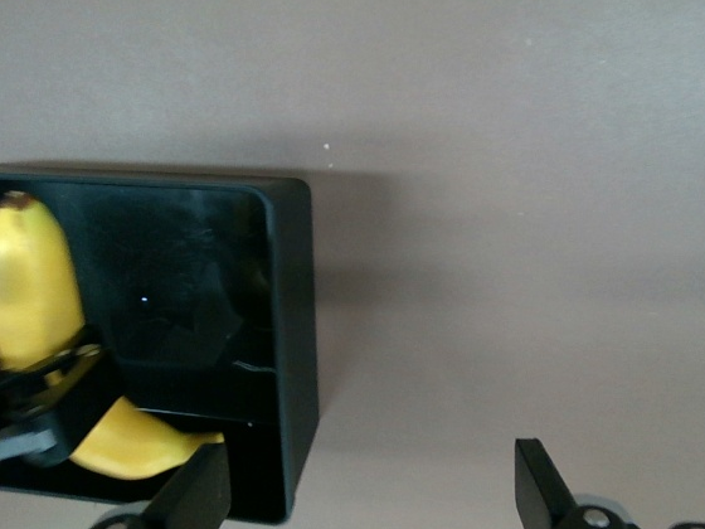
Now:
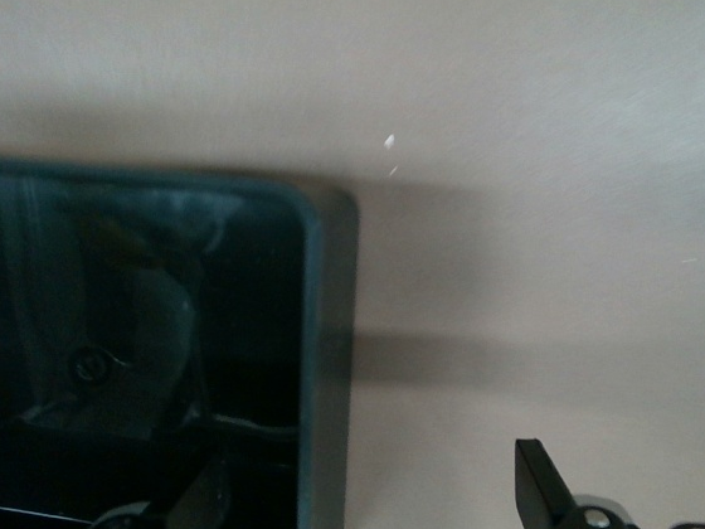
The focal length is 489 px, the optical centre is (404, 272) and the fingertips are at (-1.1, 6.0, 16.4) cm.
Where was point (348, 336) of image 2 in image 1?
[308, 271]
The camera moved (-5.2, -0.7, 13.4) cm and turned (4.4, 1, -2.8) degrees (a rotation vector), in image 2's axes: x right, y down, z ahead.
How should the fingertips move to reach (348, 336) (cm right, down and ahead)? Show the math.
Same point in image 1: (308, 271)
Lens distortion: small
With the camera's turn undone = (308, 271) rotated by (-4.4, -1, 2.8) degrees = (298, 304)
Shift in x = 298 − 348 = -50 px
Pixels from centre = 298 − 404 = -106 px
Depth = (focal length × move right − pixels from centre × move ahead) / shift = (489 × (-5.2) − (-106) × 13.4) / (-50) = (-2542.8 − (-1420.4)) / (-50) = -1122.4 / (-50) = 22.4 cm
Right of the camera = (x − centre x) × depth / focal length = (348 − 404) × 22.4 / 489 = -2.6 cm
Down from the camera = (y − centre y) × depth / focal length = (336 − 272) × 22.4 / 489 = 2.9 cm
Offset = (right, down, depth) − fingertips = (-2.6, 2.9, 22.4) − (-1.1, 6.0, 16.4) = (-1.5, -3.1, 6.0) cm
Between the fingers? no
